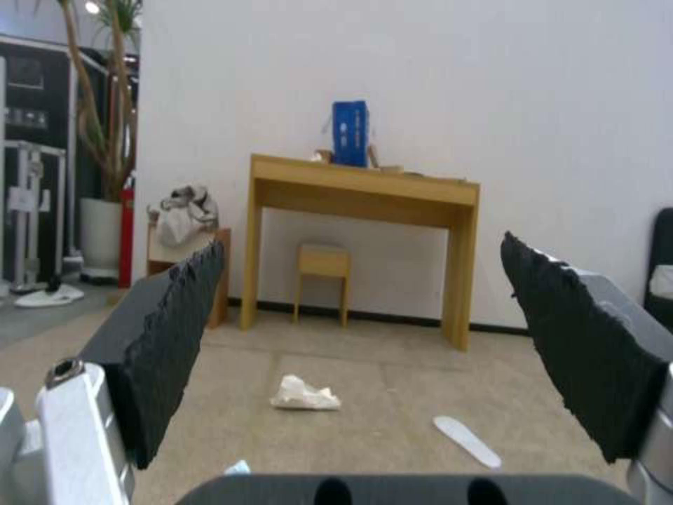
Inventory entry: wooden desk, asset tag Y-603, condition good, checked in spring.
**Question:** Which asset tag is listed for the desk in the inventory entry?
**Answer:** The desk's asset tag is Y-603.

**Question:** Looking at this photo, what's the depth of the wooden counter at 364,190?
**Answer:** 2.1 meters

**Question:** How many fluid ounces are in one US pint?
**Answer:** 16 fluid ounces

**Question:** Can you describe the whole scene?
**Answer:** A wooden desk with a blue item on top stands against a white wall, with a small stool beneath it and a tall potted plant off to the left. A crumpled white item and a flat, elongated white object lie on the beige floor. Two dark gripper fingers frame the view on either side.

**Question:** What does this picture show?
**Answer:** It shows a room seen from between two dark gripper fingers, with a wooden desk and stool against a white wall and a few items on the floor.

